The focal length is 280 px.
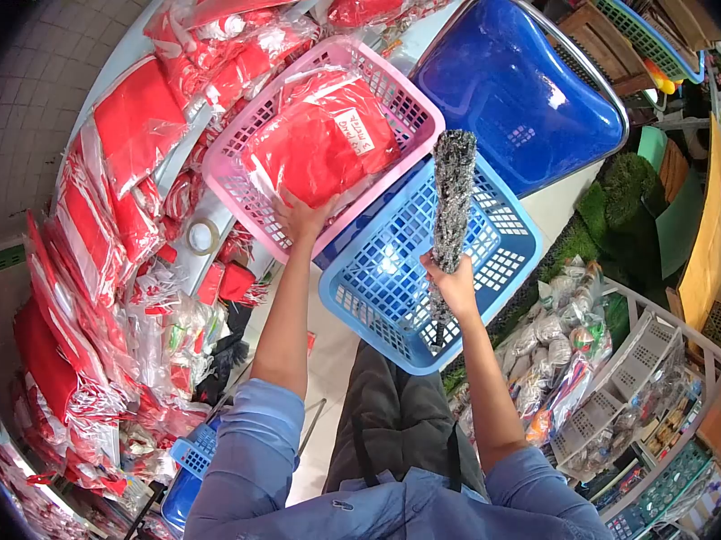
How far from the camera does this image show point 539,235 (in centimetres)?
51.3

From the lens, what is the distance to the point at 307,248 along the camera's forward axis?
446mm

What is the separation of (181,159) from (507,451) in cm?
58.9

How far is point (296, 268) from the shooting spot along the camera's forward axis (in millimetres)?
414

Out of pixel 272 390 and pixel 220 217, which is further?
pixel 220 217

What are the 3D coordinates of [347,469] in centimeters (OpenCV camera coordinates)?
(-3.1, 42.3, 47.7)

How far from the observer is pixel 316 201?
58.3 centimetres

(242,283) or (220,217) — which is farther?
(242,283)

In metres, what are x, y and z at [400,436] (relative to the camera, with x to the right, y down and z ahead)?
(0.092, 0.394, 0.566)

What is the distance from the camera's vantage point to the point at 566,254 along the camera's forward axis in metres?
1.035

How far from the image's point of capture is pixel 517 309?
1.103 metres

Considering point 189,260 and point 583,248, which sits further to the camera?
point 583,248

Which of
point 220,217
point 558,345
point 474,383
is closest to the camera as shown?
point 474,383

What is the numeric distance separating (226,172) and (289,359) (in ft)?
1.380

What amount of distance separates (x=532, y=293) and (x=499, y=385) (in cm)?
94.2

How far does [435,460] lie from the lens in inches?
18.87

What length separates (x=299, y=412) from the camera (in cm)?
28.1

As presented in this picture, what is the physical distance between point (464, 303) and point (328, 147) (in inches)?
15.79

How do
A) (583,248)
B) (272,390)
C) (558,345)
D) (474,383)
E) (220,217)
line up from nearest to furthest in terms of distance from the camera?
(272,390)
(474,383)
(220,217)
(558,345)
(583,248)

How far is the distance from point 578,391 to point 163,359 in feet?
5.019

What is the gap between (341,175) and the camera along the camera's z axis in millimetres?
547

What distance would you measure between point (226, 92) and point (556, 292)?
1.157m

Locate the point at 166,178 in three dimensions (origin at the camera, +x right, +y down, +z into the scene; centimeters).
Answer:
(-25.3, -11.9, 28.0)
